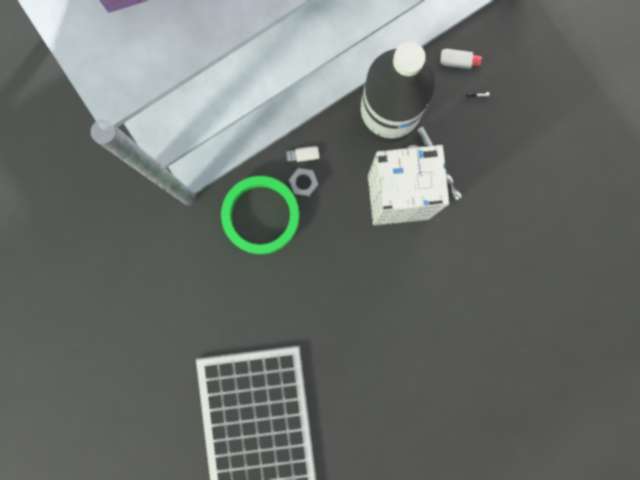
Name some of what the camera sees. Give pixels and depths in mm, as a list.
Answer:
- box [408,184]: 1077 mm
- bottle [396,93]: 1069 mm

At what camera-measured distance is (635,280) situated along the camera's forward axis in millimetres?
1280

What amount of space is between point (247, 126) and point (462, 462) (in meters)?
0.503

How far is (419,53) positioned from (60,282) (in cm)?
56.8

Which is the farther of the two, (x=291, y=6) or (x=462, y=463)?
(x=462, y=463)

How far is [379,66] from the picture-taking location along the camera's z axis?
1084 millimetres

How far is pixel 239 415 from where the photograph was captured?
1.257 meters

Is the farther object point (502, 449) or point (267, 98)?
point (502, 449)

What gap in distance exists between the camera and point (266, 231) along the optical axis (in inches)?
50.57

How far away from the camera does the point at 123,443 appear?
1269 mm

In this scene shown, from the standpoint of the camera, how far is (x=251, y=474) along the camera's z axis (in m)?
1.250

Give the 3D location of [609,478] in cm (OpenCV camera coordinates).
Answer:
(36.3, 29.9, 126.5)

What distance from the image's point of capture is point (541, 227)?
1284 millimetres

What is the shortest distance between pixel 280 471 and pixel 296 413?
0.243 ft

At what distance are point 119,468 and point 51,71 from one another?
51.3 centimetres

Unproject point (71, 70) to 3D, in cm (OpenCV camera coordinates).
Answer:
(-19.3, -13.2, 78.3)

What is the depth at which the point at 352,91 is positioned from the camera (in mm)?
1291

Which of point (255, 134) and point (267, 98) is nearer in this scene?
point (267, 98)
